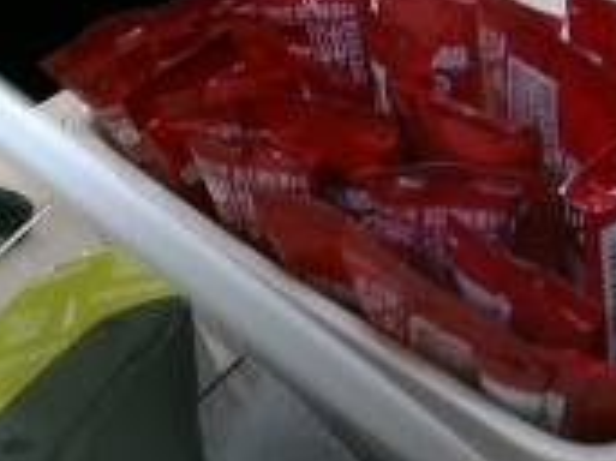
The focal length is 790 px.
(1) Estimate the true distance between point column 196, row 99 and point column 567, row 153.
A. 13.9 cm
B. 6.9 cm
Solution: B.
(2) Tell me the distance from the viewpoint to point column 318, row 88.
A. 70.2 cm
B. 14.7 cm
C. 32.1 cm
Solution: B.
(3) Let me know the depth of point column 491, row 243.
A. 5.1 cm
B. 10.9 cm
C. 23.2 cm
D. 2.4 cm
Solution: B.
(4) Determine whether point column 131, row 88 is positioned farther from the camera than point column 430, row 167.
A. No
B. Yes
Solution: B.
(5) Can you estimate how far point column 131, row 88 is from point column 491, row 243?
A. 5.6 cm
B. 9.1 cm
Solution: B.
